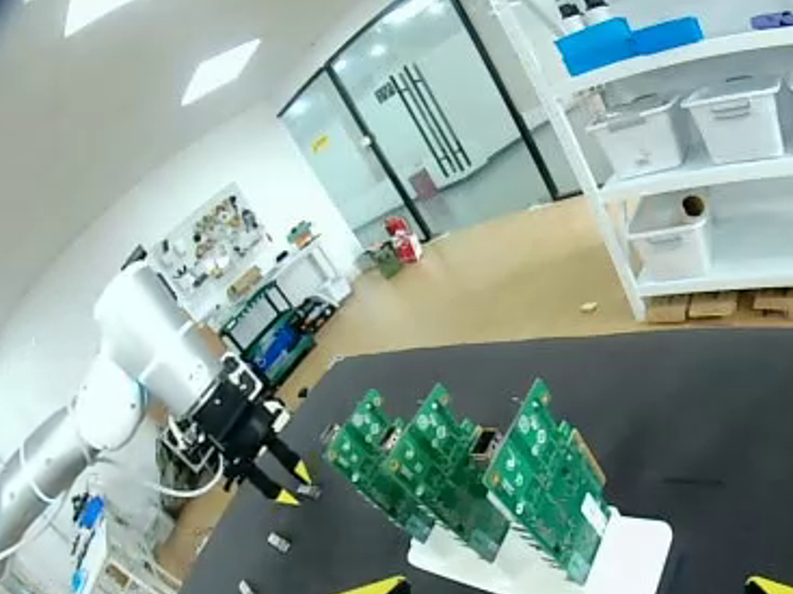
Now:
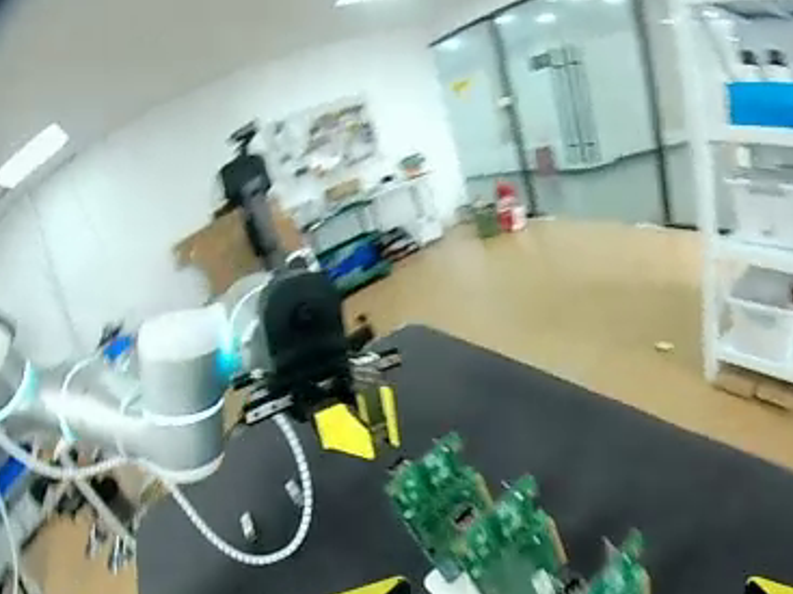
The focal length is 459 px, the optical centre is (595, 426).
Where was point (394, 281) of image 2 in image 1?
[321, 349]
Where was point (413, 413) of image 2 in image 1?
hidden
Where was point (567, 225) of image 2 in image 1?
[462, 236]
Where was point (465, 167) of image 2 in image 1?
[351, 218]
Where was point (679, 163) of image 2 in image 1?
[548, 139]
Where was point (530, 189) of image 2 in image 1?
[418, 215]
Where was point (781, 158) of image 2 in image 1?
[633, 92]
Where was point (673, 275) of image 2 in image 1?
[574, 242]
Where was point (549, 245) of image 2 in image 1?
[452, 259]
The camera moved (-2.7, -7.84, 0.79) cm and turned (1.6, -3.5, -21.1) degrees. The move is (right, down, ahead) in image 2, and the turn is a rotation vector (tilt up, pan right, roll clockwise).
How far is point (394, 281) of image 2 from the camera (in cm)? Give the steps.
Same point in image 1: (321, 349)
Lens distortion: too large to triangulate
Depth ≈ 336.9 cm
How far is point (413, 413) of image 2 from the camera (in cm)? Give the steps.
Same point in image 1: hidden, so can't triangulate
Depth ≈ 59.1 cm
